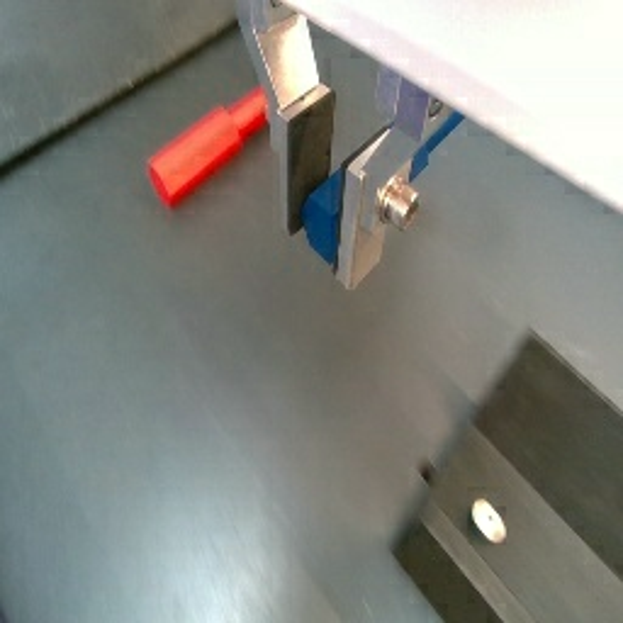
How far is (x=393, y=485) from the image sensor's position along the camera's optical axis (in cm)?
16.9

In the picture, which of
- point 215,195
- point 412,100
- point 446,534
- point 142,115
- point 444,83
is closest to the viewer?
point 444,83

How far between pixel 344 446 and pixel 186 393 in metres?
0.078

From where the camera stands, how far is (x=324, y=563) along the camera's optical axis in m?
0.155

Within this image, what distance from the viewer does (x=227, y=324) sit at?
19.9 centimetres

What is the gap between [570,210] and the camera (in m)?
0.240

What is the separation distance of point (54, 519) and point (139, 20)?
0.245 m

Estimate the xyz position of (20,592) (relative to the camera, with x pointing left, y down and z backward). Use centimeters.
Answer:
(11.1, 8.2, -14.8)

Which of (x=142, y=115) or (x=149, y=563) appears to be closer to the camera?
(x=149, y=563)

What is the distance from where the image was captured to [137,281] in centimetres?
20.9

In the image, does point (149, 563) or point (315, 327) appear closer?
point (149, 563)

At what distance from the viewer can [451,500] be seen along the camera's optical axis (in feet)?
0.525

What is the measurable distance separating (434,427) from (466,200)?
0.391ft

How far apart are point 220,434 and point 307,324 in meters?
0.061

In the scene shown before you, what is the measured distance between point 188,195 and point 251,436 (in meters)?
0.123

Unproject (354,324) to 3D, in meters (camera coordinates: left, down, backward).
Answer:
(-0.026, 0.004, -0.202)

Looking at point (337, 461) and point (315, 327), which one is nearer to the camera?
point (337, 461)

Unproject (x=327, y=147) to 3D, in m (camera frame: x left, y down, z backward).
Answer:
(-0.009, -0.049, -0.150)

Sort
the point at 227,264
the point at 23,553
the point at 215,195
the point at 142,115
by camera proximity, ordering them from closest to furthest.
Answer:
the point at 23,553, the point at 227,264, the point at 215,195, the point at 142,115

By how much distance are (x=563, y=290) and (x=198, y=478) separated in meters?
0.210

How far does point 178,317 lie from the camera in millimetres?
200

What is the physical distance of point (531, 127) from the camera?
6.3cm

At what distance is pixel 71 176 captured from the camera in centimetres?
24.0
